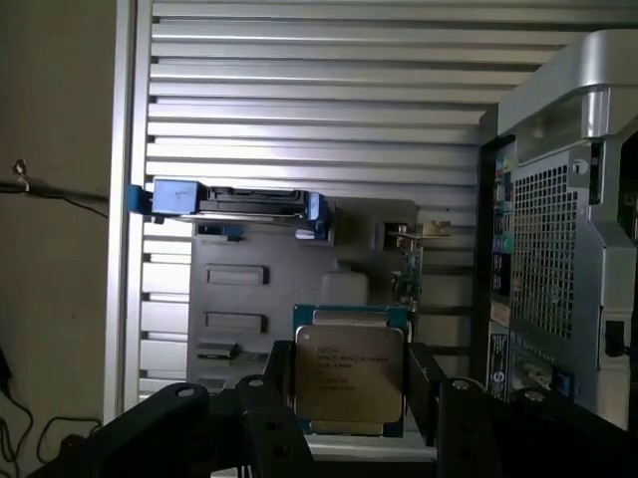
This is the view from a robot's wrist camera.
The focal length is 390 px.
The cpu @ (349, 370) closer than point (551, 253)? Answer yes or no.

yes

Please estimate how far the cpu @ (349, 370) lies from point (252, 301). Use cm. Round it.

25

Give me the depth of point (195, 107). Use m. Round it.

0.39

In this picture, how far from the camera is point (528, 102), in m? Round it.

0.27

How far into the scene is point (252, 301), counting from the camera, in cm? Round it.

38

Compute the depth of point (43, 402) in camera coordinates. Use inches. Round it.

50

